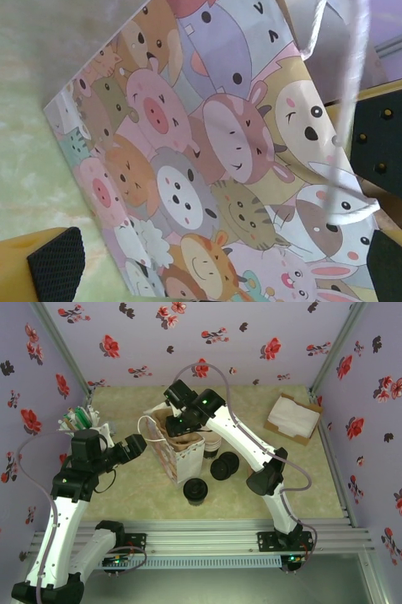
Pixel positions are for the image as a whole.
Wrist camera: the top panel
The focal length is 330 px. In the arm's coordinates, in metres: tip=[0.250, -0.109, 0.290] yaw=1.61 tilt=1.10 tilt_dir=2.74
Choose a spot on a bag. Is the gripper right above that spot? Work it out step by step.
Bag: at (204, 138)
Where the gripper would land: (23, 250)
Error right in the image ≈ 0.043 m
Error up in the image ≈ 0.059 m
Image right, in the arm's axes = (cos(yaw), sin(yaw)) = (cos(1.61), sin(1.61)) = (-0.039, 0.999)
Image up, in the arm's axes = (-sin(yaw), cos(yaw)) = (-0.999, -0.039)
Move = error right · image right + error up · image up = 0.043 · (-0.039, 0.999) + 0.059 · (-0.999, -0.039) = (-0.061, 0.041) m
Target = tip + move = (0.250, -0.109) + (-0.061, 0.041) = (0.189, -0.068) m
Distance to move = √((-0.061)² + 0.041²) = 0.073 m
Lined up (within 0.02 m)? 0.073 ≥ 0.02, so no
